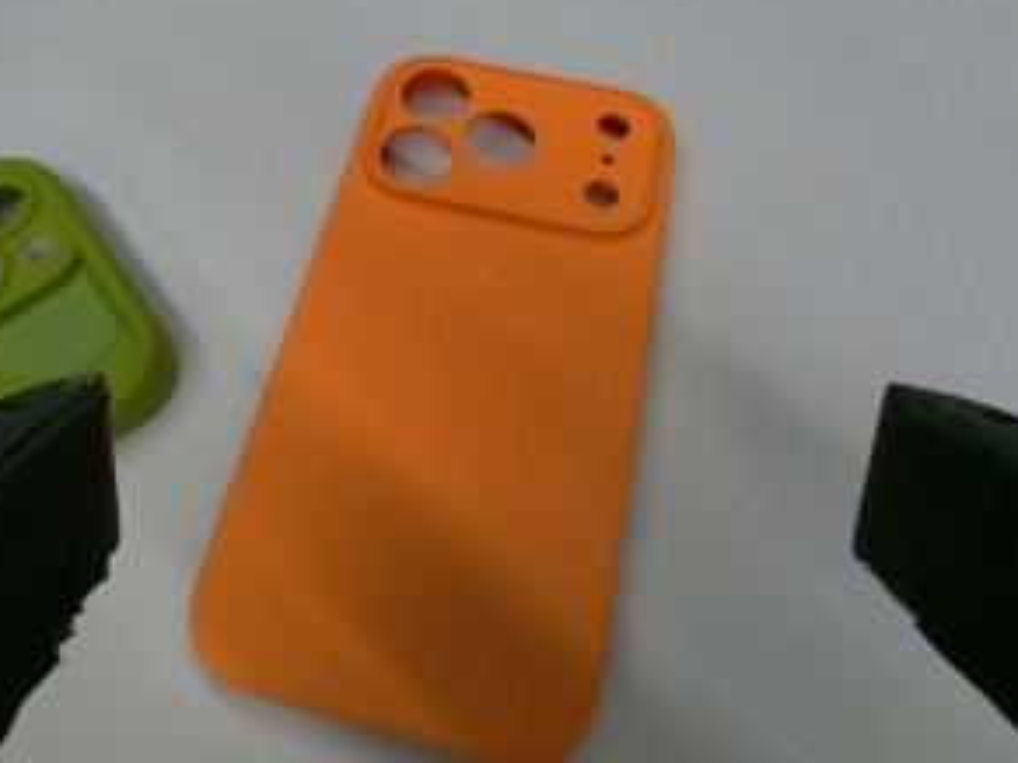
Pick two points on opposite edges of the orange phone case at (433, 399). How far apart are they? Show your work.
Actual size ≈ 7.4 cm
Endpoints: (275, 365), (634, 442)
Size in the image = √((634 - 275)² + (442 - 365)²) = 367 px
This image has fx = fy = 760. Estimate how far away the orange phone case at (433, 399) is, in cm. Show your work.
Distance = focal length × actual size / size in the image = 760 × 7.4 / 367 = 15.3 cm
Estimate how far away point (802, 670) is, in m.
0.140
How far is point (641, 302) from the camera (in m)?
0.161
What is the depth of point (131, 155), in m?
0.195
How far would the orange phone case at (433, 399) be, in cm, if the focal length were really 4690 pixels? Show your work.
Distance = focal length × actual size / size in the image = 4690 × 7.4 / 367 = 94.6 cm
